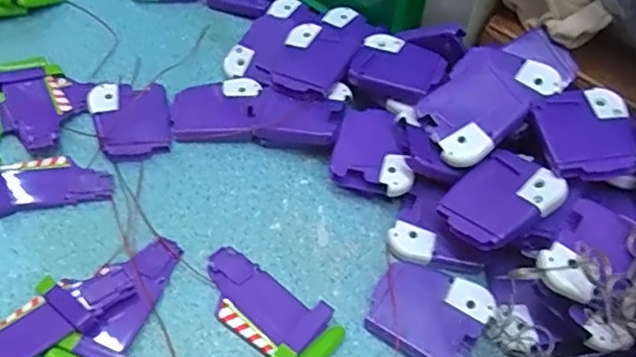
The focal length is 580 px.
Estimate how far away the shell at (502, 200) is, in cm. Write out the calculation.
Edges: (461, 238), (547, 168)
Real size: about 6.3 cm
Size in the image = sqrt((547 - 461)^2 + (238 - 168)^2) = 111 px
Depth = focal length * real size / size in the image = 580 * 6.3 / 111 = 32.9 cm
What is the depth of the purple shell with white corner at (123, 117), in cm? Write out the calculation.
Edges: (87, 109), (168, 109)
Real size: about 5.6 cm
Size in the image = 168 - 87 = 81 px
Depth = focal length * real size / size in the image = 580 * 5.6 / 81 = 40.1 cm
